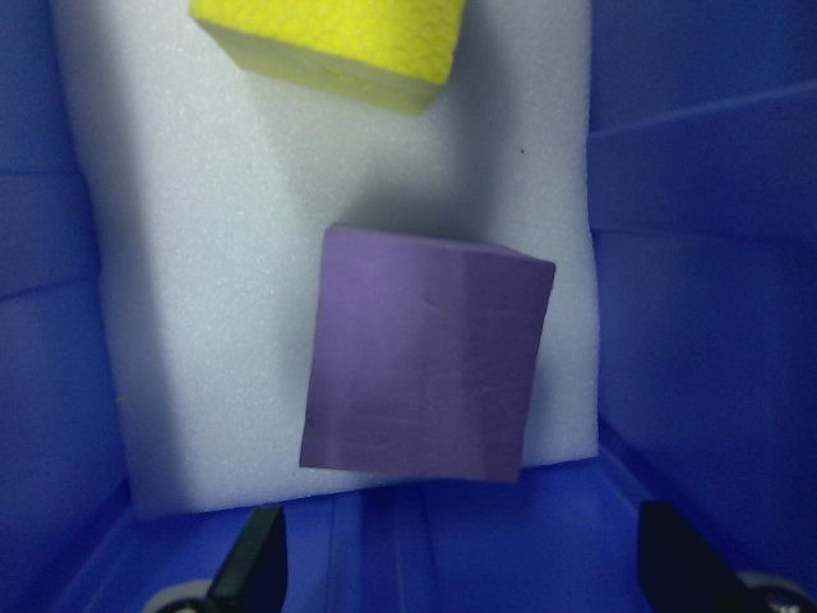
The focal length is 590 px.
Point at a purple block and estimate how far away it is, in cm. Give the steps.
Pixel: (429, 331)
Opposite edges: (415, 476), (441, 240)
Span in the image = sqrt((441 - 415)^2 + (476 - 240)^2) = 237 px
True span ≈ 5.9 cm
Depth = focal length * true span / span in the image = 590 * 5.9 / 237 = 14.7 cm
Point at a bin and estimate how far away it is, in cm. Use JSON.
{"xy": [702, 146], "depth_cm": 14.2}
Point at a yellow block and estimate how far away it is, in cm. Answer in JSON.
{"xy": [381, 51], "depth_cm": 13.3}
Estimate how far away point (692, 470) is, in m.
0.166
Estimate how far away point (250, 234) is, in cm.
19.7
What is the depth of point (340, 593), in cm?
17.3
